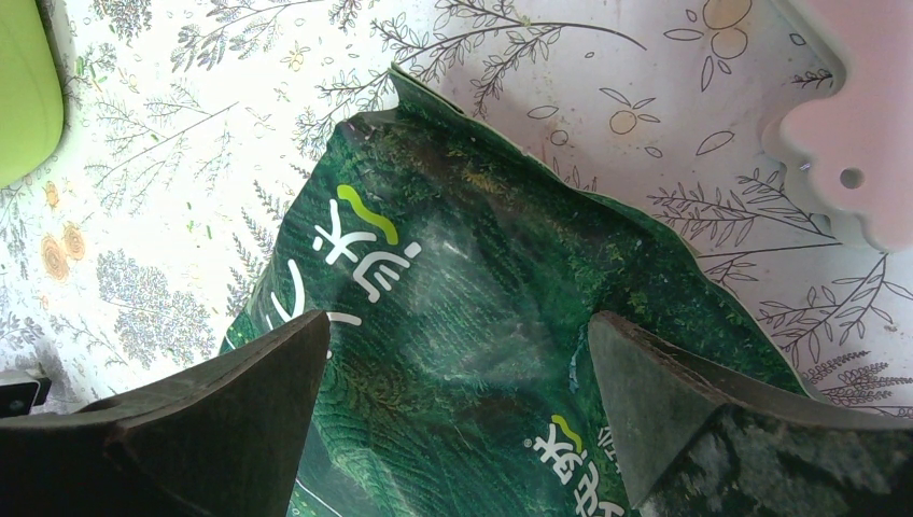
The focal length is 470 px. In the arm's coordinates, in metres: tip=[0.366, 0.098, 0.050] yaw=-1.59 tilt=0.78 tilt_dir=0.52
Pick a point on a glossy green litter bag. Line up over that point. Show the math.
Glossy green litter bag: pixel (461, 261)
Where the gripper would land: (458, 321)
Gap right in the image ≈ 0.003 m
Gap up in the image ≈ 0.021 m
Image right, in the arm's axes = (cos(yaw), sin(yaw)) = (cos(-1.59), sin(-1.59)) = (-0.019, -1.000)
Image up, in the arm's axes = (-sin(yaw), cos(yaw)) = (1.000, -0.019)
Move = gap right * image right + gap up * image up = 0.003 * (-0.019, -1.000) + 0.021 * (1.000, -0.019) = (0.021, -0.003) m
Target = tip + move = (0.366, 0.098) + (0.021, -0.003) = (0.387, 0.095) m
Length of the move = sqrt(0.021^2 + (-0.003)^2) = 0.021 m
Lined up to begin with (within 0.02 m)? 0.021 >= 0.02, so no
